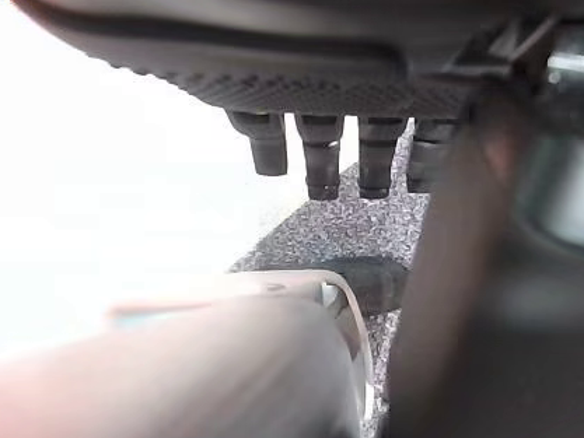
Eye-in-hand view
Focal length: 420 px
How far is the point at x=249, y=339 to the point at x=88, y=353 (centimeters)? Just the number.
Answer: 4.5
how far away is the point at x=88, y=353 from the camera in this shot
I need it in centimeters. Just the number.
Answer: 13.0
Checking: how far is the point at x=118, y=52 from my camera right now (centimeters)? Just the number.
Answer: 7.9
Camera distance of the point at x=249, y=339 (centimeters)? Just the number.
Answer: 13.7
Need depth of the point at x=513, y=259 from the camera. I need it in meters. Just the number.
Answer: 0.059
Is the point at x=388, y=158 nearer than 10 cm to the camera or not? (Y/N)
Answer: N.
